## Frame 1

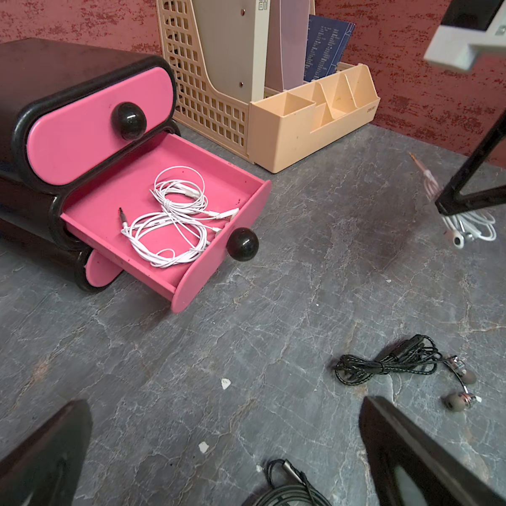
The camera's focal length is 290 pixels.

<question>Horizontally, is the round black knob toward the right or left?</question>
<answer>Left</answer>
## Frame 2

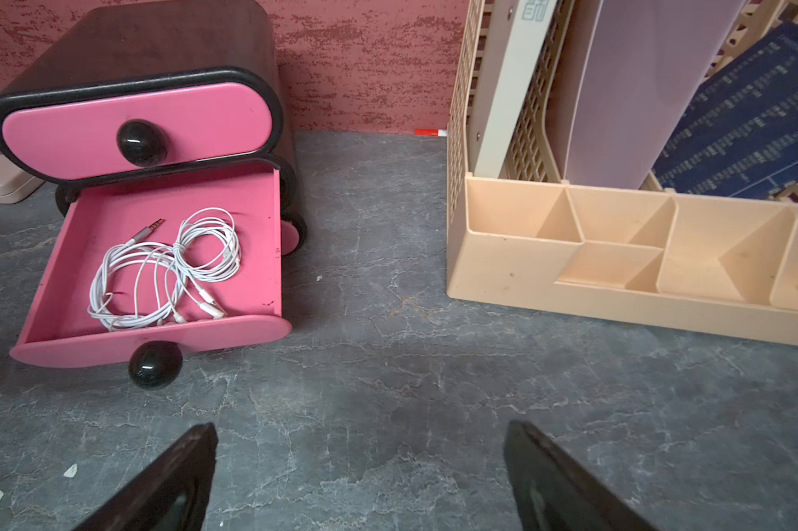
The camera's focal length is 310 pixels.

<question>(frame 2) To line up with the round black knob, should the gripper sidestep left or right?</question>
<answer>Left</answer>
